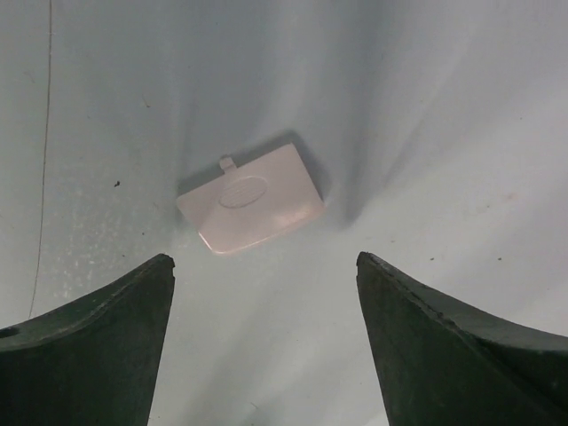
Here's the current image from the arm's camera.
**I'd like the distance from the camera to point (x=461, y=30). Answer in centimeters. Leave out the unit.**
11.9

**How far is point (x=351, y=247) from where the picture was taken? Answer in centimeters. Leave out the unit.**
17.3

**How distant is point (x=461, y=30) from point (x=184, y=354)? Answer in centimeters. Leave out the unit.**
19.6

**Point (x=101, y=358) and point (x=436, y=101): which is further from the camera?**
point (x=436, y=101)

**Say the depth of point (x=184, y=354). Answer in centimeters. Leave out the unit.**
21.0

**Let me check the distance from point (x=162, y=127) to point (x=101, y=358). Answer in centimeters. Leave out the unit.**
7.4

**Is point (x=162, y=127) more than 9 centimetres from where the picture was taken? True or false?**
true

